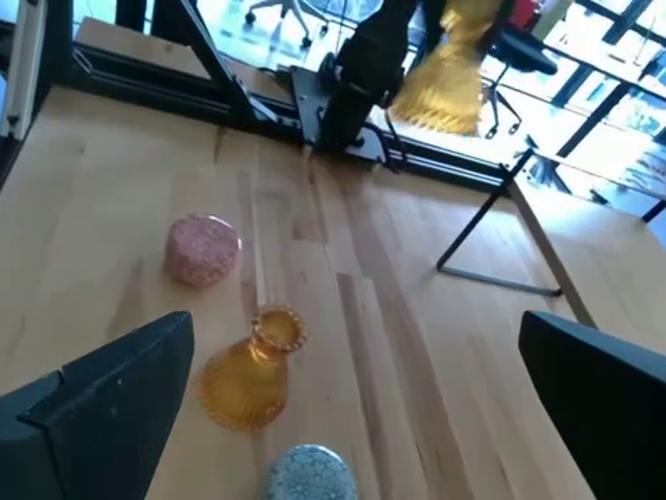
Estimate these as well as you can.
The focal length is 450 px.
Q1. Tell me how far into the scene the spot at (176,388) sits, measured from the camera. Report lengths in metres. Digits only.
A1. 0.094

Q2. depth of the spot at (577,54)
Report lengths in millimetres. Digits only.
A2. 2476

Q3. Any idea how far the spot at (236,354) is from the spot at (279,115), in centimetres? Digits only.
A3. 40.5

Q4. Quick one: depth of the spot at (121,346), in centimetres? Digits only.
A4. 8.2

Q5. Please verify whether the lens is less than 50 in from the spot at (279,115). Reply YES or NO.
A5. YES

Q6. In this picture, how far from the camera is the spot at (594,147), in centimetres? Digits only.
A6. 370.0

